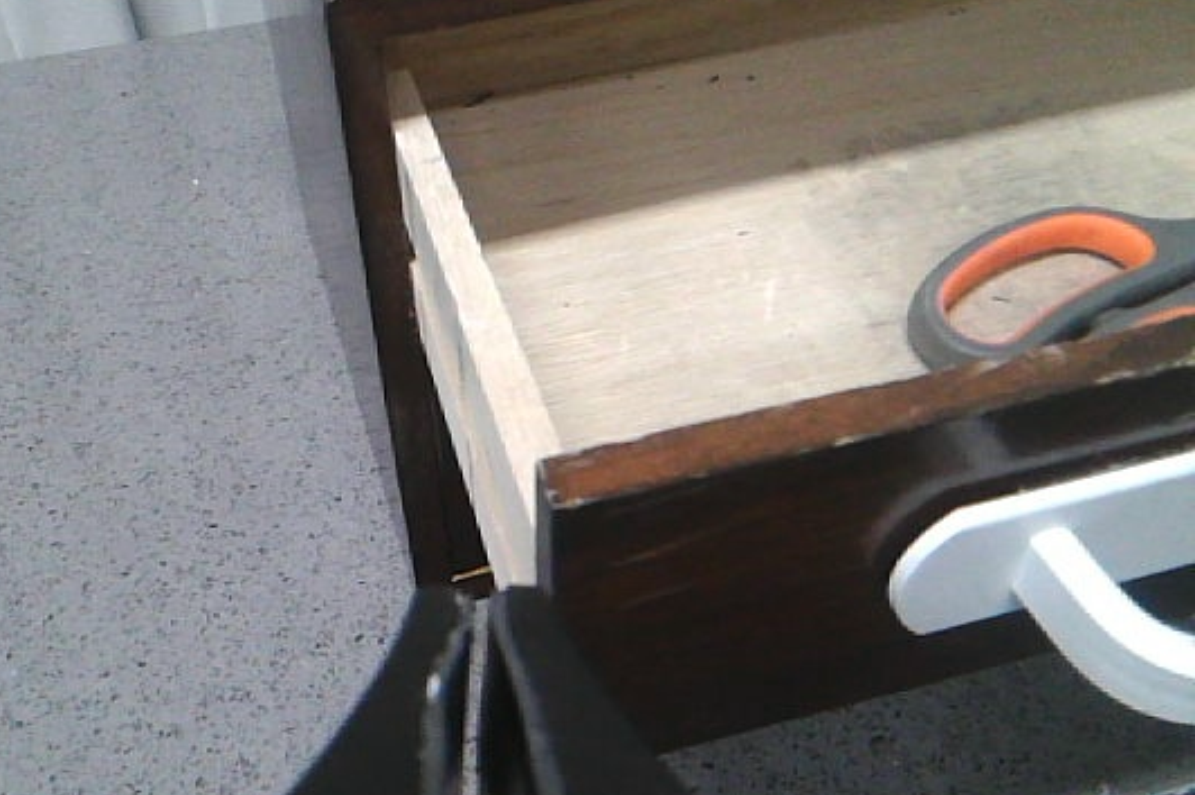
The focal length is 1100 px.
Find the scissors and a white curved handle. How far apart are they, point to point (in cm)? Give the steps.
Scissors: at (1153, 250), depth ≈ 26.9 cm
White curved handle: at (1137, 656), depth ≈ 16.0 cm
Gap across the image ≈ 9.7 cm
Depth gap = 26.9 − 16.0 = 10.9 cm
Distance = √(gap across the image² + depth gap²) = √(9.7² + 10.9²) = 14.6 cm
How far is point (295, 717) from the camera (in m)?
0.346
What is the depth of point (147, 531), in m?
0.409
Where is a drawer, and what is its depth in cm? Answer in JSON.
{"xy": [683, 196], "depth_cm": 31.9}
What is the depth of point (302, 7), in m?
0.279
